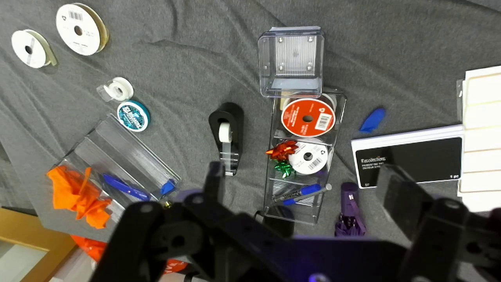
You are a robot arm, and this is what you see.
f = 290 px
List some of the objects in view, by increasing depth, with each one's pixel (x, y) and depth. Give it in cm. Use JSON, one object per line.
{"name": "clear plastic box", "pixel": [291, 58], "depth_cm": 52.2}
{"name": "ribbon spool", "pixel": [303, 117], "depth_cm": 54.4}
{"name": "ribbon spool", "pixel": [80, 27], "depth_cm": 57.3}
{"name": "black tape dispenser", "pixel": [226, 123], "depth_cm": 59.1}
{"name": "red gift bow", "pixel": [280, 152], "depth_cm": 60.7}
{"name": "ribbon spool", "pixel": [309, 158], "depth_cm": 61.8}
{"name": "ribbon spool", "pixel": [29, 46], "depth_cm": 62.9}
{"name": "ribbon spool", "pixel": [119, 89], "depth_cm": 65.0}
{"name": "blue marker", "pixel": [307, 190], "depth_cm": 65.0}
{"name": "purple umbrella", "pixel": [350, 223], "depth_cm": 69.0}
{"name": "orange cloth", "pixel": [72, 192], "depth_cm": 69.5}
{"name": "clear plastic box", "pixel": [307, 210], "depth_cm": 73.3}
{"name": "clear plastic box", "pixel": [109, 148], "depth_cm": 75.7}
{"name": "orange cloth", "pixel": [95, 249], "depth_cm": 181.1}

